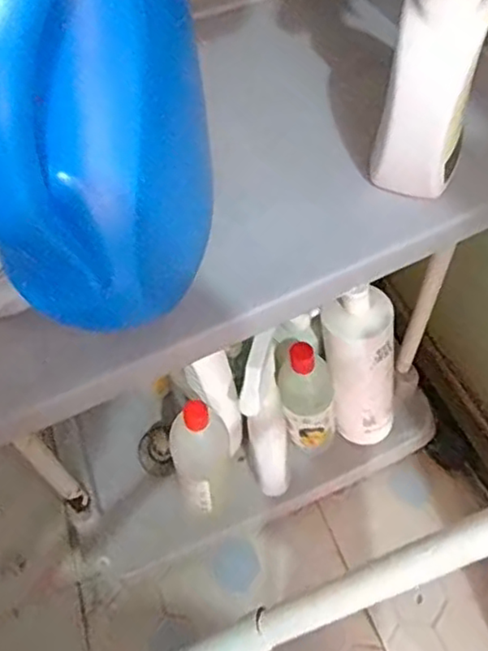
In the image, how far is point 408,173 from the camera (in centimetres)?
36.4

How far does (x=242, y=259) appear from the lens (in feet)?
1.222

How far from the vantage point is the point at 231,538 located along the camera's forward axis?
778mm

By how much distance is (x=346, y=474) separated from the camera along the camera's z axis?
794 millimetres

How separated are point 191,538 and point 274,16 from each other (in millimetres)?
580

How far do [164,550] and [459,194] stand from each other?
21.68 inches

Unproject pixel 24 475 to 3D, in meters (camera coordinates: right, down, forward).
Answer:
(-0.286, 0.186, 0.851)

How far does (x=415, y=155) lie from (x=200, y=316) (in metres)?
0.156

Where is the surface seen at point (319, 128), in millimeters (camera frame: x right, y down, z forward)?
(56, -144, 432)

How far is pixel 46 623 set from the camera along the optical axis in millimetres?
768

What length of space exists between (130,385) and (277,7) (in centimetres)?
35.5

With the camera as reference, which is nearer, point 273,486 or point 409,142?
point 409,142

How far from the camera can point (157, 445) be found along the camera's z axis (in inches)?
30.53

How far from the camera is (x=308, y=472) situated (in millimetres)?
787

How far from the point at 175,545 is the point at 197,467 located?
13.0 centimetres

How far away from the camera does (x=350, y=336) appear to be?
62.8 centimetres

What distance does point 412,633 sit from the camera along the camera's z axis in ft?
2.429

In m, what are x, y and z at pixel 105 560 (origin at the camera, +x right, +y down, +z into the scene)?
(-0.154, 0.250, 0.743)

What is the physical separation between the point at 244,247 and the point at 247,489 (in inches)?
18.21
